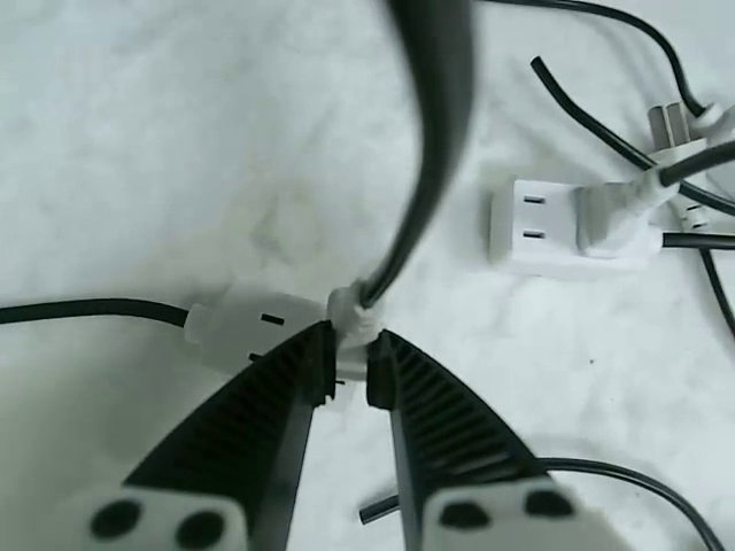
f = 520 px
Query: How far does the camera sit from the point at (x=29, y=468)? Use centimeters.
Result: 15.3
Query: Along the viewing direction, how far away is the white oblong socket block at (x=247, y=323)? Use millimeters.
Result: 168
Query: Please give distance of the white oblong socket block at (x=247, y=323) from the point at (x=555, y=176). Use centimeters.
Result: 12.4
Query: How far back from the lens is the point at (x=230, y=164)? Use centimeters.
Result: 17.9
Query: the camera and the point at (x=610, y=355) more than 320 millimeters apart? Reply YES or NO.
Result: NO
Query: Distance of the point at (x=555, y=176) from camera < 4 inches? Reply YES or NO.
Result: NO
